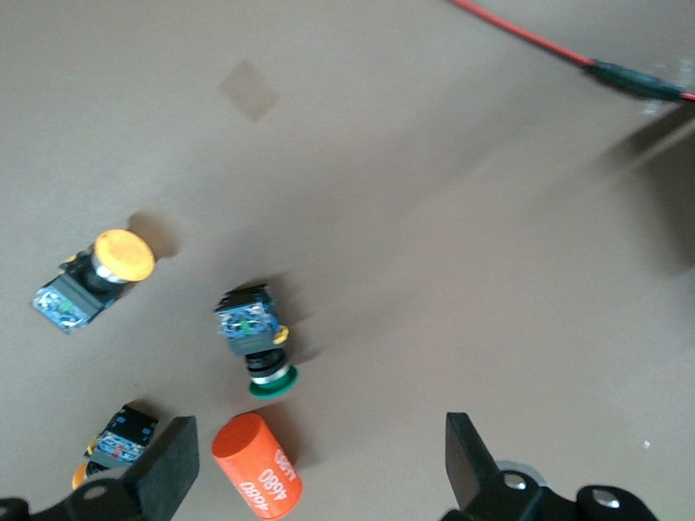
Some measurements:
(1) Give the depth of point (483, 398) relative to the camera.
Solution: 0.350 m
(2) Which is closer: point (105, 367), the yellow-capped button near (97, 277)?
Solution: the yellow-capped button near (97, 277)
(3) From the camera, how far is point (175, 134)?
Solution: 0.262 m
(4) How much further away from here is point (30, 443) than point (209, 309)?
Solution: 0.055 m
(5) How far away does point (125, 282) sit from the point where this was shot?
Solution: 0.279 m
